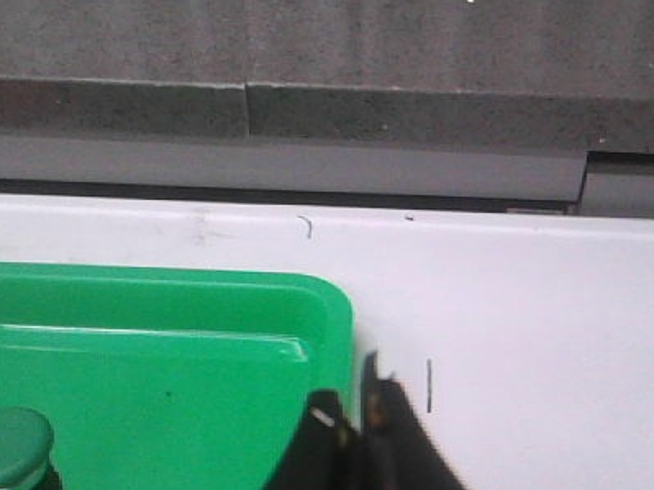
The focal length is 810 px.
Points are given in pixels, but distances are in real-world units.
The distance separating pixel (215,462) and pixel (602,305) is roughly 9.6in.
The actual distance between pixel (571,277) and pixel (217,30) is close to 12.0in.
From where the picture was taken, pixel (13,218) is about 22.0in away.
